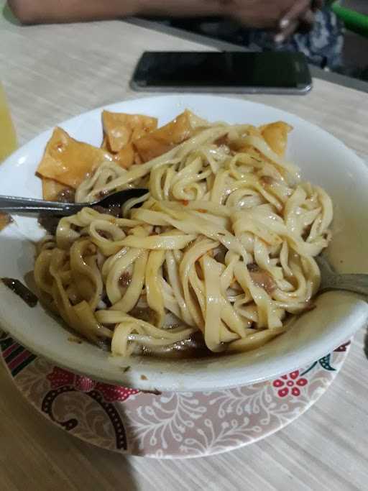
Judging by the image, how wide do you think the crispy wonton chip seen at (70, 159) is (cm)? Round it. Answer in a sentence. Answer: It measures about 4 cm.
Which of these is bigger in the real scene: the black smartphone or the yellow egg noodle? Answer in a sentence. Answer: The bigger one is the yellow egg noodle.
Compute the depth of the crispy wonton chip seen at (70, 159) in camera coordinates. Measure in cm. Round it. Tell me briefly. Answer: Around 42 cm.
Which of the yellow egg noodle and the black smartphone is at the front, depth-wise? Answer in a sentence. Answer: The yellow egg noodle is closer.
